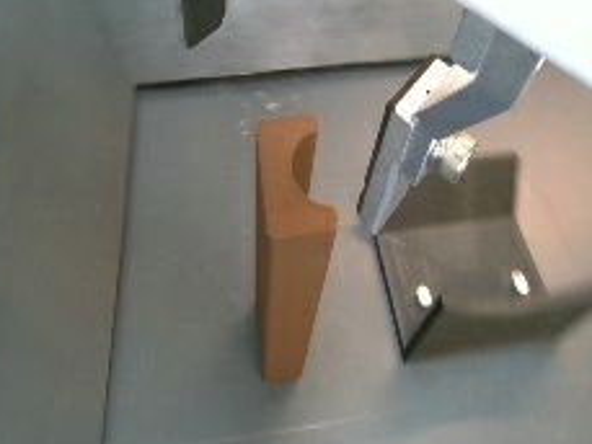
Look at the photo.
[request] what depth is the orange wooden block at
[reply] 160 mm
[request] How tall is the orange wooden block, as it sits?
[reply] 150 mm
